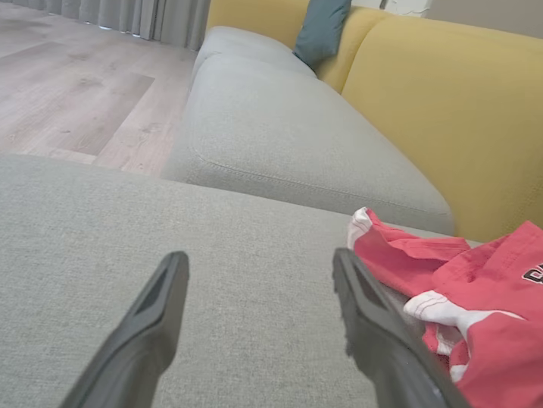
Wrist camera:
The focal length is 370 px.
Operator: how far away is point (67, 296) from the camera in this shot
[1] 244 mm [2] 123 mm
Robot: [1]
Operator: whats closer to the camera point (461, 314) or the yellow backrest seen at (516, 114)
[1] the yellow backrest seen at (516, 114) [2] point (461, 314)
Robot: [2]
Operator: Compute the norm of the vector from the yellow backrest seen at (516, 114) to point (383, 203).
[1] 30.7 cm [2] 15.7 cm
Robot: [1]
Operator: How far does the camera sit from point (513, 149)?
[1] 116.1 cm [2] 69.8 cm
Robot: [2]
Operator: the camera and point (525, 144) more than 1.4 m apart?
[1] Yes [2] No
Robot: [2]
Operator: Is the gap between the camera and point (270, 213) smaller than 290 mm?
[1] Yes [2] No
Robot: [2]
